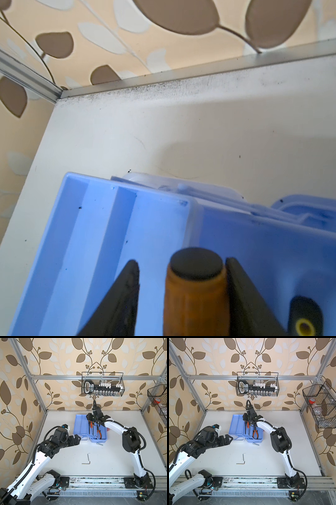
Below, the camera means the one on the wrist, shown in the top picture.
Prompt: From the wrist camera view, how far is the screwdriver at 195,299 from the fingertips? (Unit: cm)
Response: 2.6

